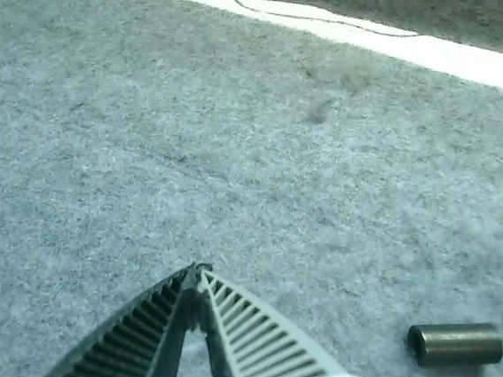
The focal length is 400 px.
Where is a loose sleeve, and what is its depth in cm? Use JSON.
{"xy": [454, 345], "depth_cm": 17.5}
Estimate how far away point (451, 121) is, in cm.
26.3
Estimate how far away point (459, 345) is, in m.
0.17
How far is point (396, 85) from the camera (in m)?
0.28
